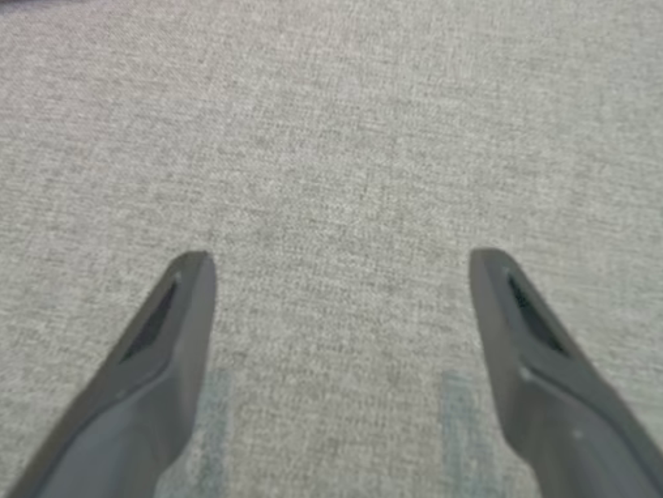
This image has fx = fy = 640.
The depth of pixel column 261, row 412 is 0.124 m.
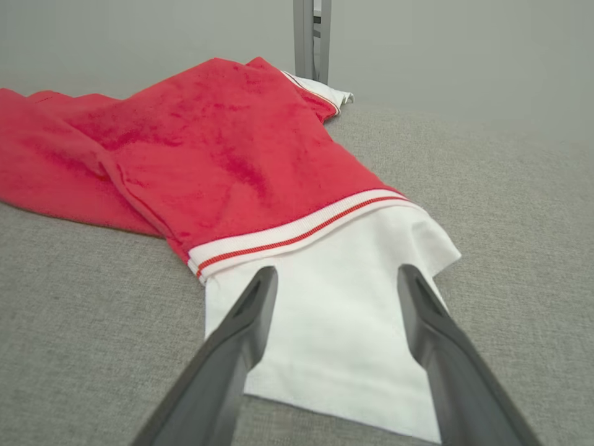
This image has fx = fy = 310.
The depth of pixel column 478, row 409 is 0.054 m.
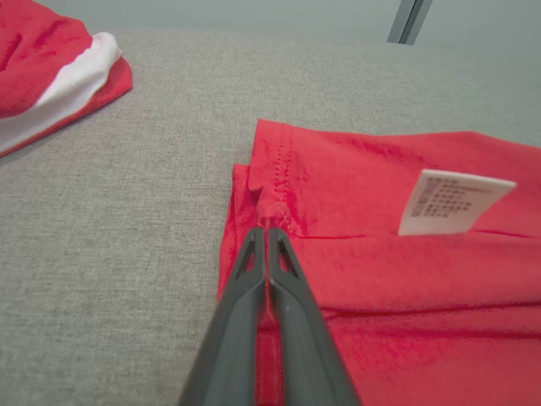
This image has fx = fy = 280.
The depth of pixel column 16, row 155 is 0.153 m.
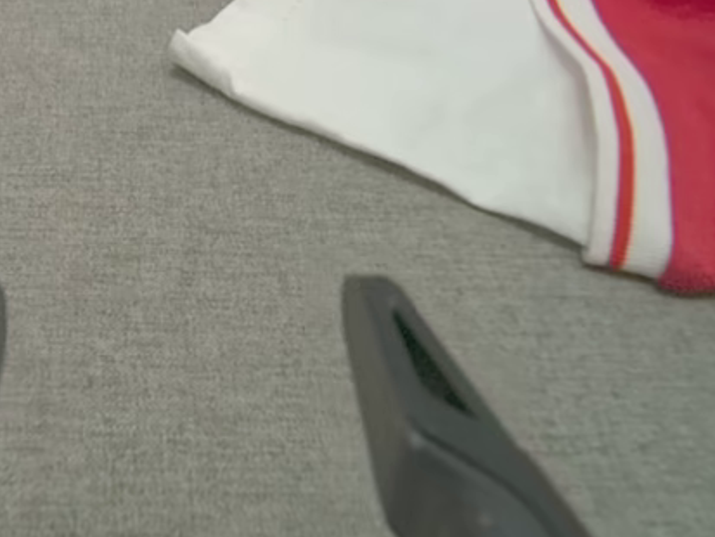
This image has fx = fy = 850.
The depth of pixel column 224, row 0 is 0.271 m.
